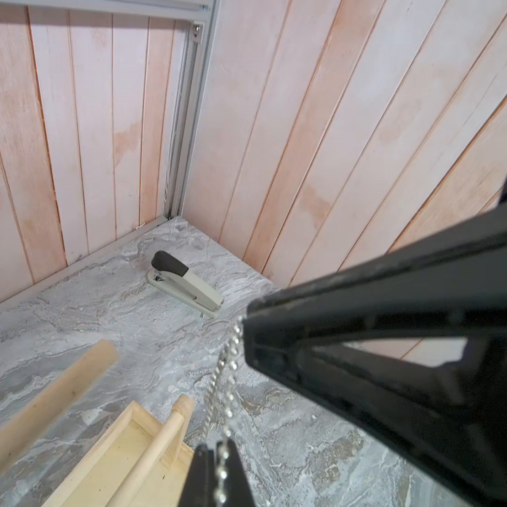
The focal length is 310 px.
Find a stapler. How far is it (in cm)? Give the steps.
Location: (170, 275)
Opposite edges: (151, 264), (221, 303)
Size in pixels = √((221 − 151)² + (303 − 264)²) = 80 px
True size ≈ 14.0 cm
Depth = focal length × true size ÷ size in pixels = 310 × 14.0 ÷ 80 = 54.2 cm
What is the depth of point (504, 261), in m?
0.063
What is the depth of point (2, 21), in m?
0.324
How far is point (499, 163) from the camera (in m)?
0.408
